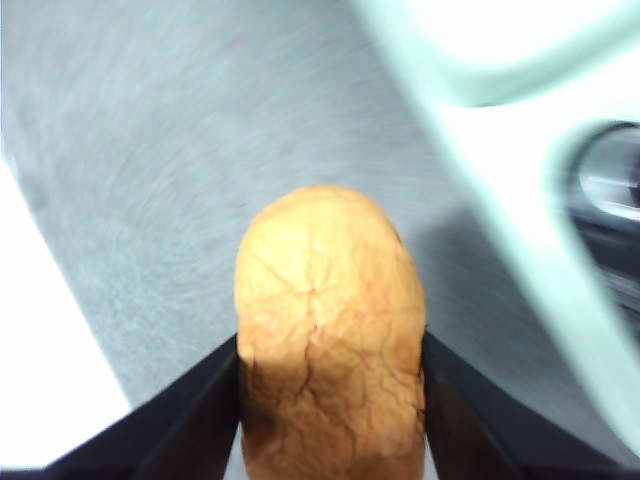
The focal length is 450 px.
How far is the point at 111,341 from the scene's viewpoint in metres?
0.251

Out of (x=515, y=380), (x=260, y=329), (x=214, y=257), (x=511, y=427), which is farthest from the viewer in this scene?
(x=214, y=257)

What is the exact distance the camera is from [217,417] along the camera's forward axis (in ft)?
0.312

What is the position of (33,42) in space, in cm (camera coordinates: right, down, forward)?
(-17.3, -11.5, 26.4)

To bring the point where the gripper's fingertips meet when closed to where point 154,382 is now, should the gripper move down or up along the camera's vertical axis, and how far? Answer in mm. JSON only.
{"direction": "down", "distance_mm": 49}

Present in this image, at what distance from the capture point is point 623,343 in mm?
167

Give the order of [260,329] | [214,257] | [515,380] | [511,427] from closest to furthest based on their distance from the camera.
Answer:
[511,427], [260,329], [515,380], [214,257]

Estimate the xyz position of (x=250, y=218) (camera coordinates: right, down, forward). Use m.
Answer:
(-0.042, -0.011, 0.243)

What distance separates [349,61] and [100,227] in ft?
0.540

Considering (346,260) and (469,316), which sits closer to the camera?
(346,260)

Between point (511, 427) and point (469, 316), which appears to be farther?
point (469, 316)

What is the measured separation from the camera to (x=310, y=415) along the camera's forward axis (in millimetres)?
95

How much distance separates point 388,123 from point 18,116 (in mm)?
214

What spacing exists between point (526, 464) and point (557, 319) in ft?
0.407

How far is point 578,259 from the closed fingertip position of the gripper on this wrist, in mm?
105

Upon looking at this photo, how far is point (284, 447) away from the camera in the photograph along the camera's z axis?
0.095m

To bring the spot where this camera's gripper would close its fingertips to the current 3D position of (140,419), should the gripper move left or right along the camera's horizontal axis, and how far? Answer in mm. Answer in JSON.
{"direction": "left", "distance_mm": 34}

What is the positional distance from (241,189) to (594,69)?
169mm

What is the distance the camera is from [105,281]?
0.252m

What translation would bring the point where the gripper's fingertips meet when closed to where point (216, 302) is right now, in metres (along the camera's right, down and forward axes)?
(-0.061, 0.005, 0.121)

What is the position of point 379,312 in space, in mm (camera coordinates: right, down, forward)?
(12, 17, 101)

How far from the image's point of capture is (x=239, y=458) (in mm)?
120

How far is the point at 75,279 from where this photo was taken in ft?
0.834

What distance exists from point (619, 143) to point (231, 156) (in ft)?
0.584

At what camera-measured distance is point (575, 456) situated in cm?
6.8

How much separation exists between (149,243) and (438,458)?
0.200 metres

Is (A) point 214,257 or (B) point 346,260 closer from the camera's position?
(B) point 346,260
